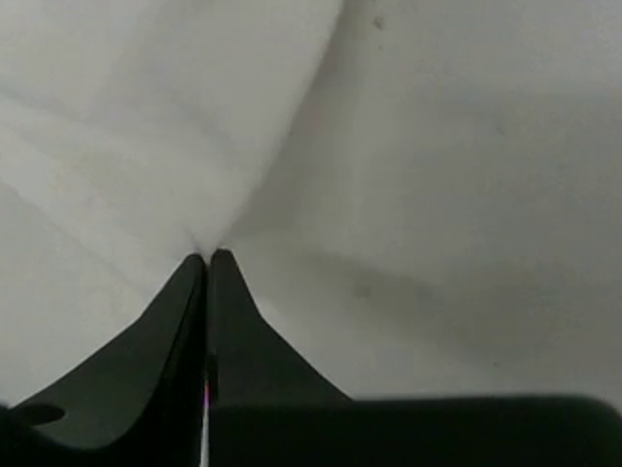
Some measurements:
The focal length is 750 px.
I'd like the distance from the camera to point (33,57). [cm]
Looks like 21.4 centimetres.
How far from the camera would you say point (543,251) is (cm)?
That's 15.6 centimetres.
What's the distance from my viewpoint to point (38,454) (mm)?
Close to 39 millimetres.
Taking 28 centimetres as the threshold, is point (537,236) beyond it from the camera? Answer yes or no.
No.
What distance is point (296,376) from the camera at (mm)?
Estimated at 88 millimetres.
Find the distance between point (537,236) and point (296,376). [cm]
My estimate is 8.4 centimetres.
